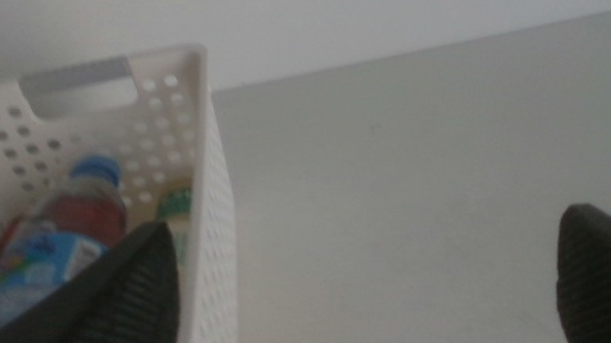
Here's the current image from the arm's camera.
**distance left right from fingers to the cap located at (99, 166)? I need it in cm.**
Maybe 18.2 cm to the left.

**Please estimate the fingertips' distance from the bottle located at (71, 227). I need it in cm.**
My estimate: 30.5 cm.

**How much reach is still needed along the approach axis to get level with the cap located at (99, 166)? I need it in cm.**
29.5 cm along the approach axis.

